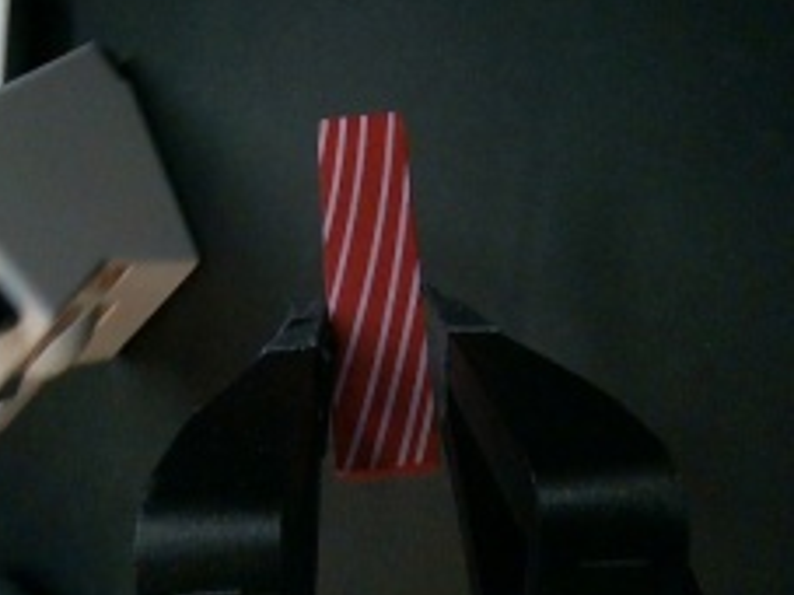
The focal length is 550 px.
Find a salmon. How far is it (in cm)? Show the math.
Location: (376, 288)
Endpoints: (325, 298), (423, 292)
Span in the image = √((423 − 325)² + (298 − 292)²) = 98 px
Actual span ≈ 2.3 cm
Depth = focal length × actual span ÷ span in the image = 550 × 2.3 ÷ 98 = 12.9 cm
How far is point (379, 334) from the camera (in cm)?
13.0
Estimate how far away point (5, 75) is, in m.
0.300
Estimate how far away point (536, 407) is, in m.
0.086
